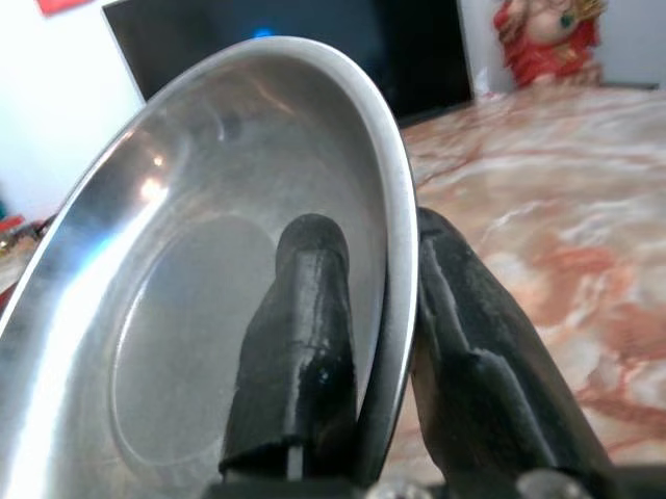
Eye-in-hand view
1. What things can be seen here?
A metal dish, black gripper fingers, a marble-patterned surface, a dark screen, a red figurine and a pale wall.
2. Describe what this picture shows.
A black two-fingered gripper holds a shiny metal dish by its rim above a reddish marble-patterned surface, with a dark screen and a red and gold figurine in the background.
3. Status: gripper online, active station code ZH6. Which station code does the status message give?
ZH6
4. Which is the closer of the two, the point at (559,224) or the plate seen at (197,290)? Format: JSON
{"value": "plate seen at (197,290)"}
